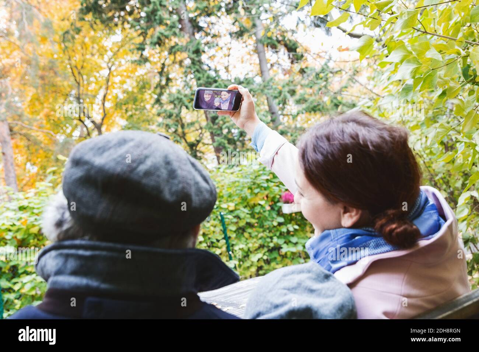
object width the smartphone ... 0.2 ft
the smartphone overall length ... 0.4 ft
camera-to-person wearing gray hat near (129, 234) distance ... 3.3 ft
closer: the blue scarf or the smartphone ... The blue scarf
dist the smartphone near (217, 99) to the person wearing gray hat near (129, 234) ... 2.8 ft
